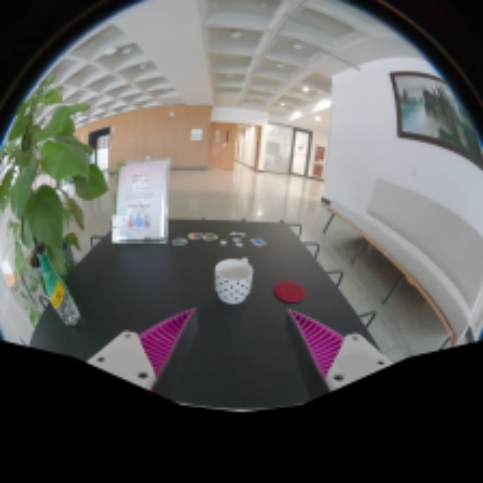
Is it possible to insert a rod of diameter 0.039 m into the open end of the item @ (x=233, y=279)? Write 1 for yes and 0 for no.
1
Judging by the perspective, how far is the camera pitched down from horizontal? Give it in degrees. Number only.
25
